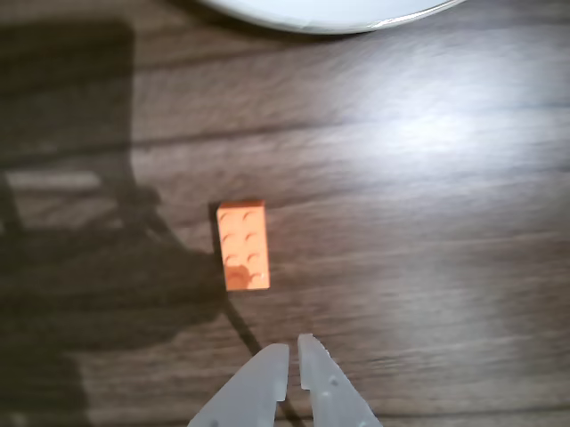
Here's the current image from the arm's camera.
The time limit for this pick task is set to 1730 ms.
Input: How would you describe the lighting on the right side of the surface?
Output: Bright, with a glossy white glare.
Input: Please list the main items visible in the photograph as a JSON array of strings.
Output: ["orange toy brick", "rim of a white dish", "gripper fingers", "wood-grain surface"]
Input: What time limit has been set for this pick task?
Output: 1730 ms
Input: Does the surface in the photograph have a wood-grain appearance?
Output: Yes, the surface has a wood-grain appearance.
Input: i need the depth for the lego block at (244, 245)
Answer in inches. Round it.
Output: 4 inches
